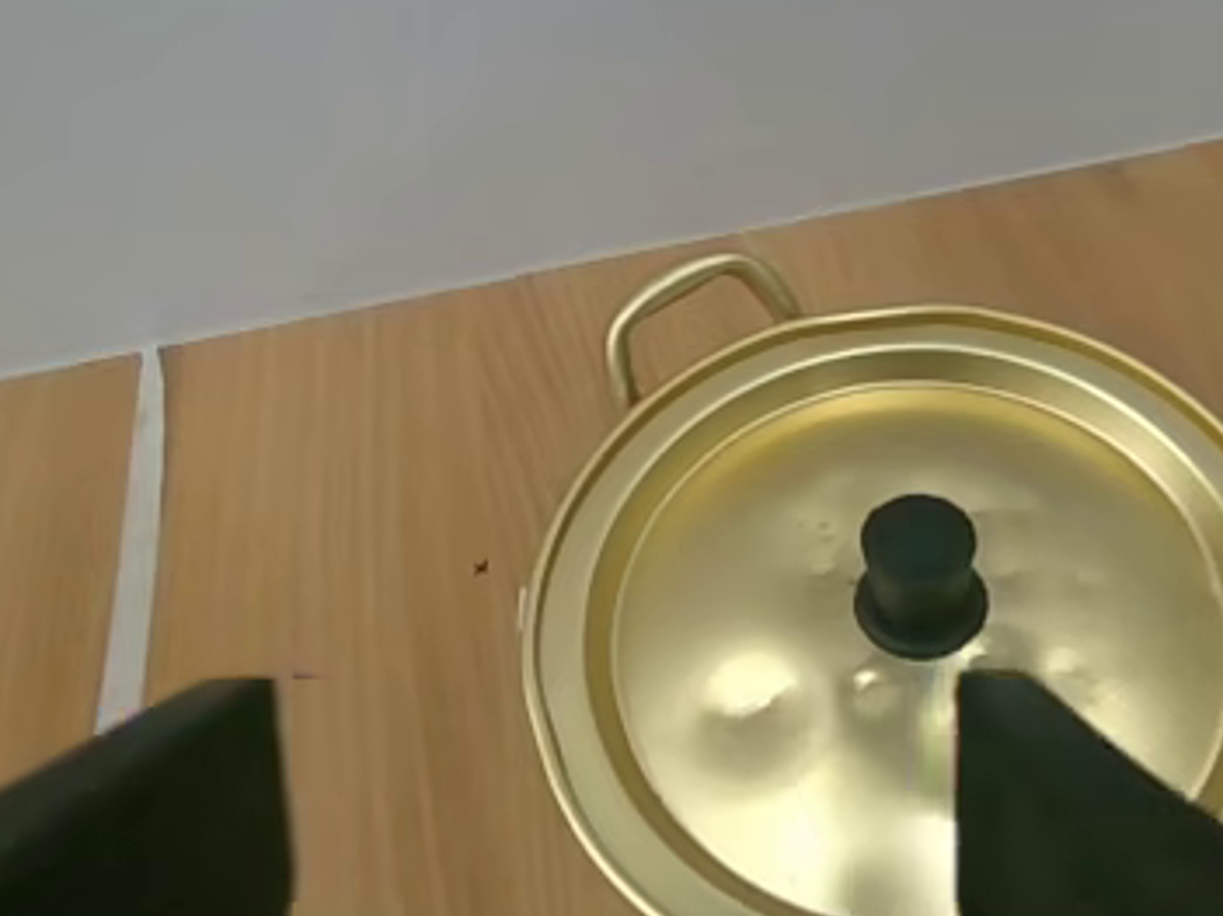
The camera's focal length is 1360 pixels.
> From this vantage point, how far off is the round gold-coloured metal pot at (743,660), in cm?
29
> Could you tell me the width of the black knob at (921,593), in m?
0.02
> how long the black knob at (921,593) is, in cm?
3
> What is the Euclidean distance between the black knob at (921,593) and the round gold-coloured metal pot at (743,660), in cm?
4
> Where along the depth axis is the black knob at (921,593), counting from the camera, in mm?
268
